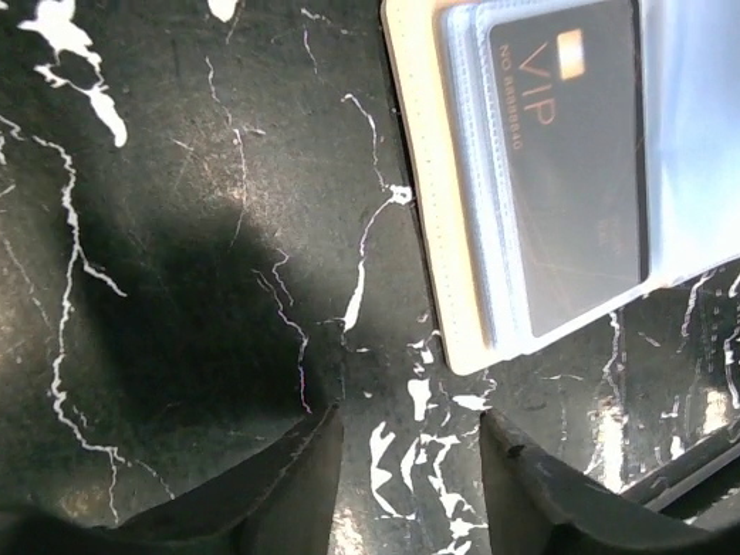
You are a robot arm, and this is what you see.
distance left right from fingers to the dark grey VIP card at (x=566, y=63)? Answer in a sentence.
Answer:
The TCP must translate sideways to align with the dark grey VIP card at (x=566, y=63), by 4.1 centimetres right.
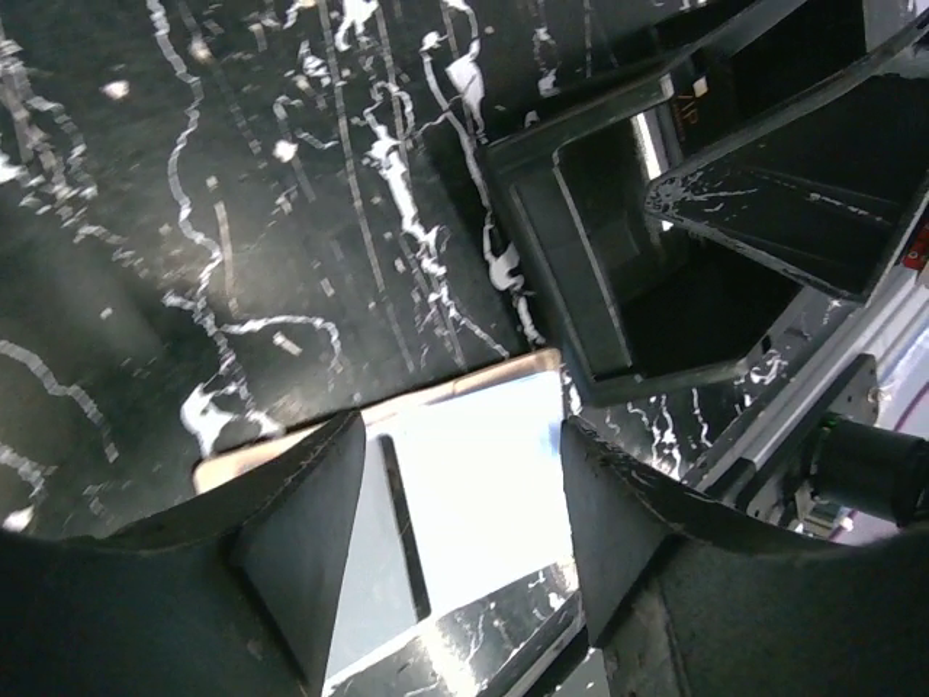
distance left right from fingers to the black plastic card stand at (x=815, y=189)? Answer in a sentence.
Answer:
The TCP must translate sideways to align with the black plastic card stand at (x=815, y=189), by 10.6 centimetres right.
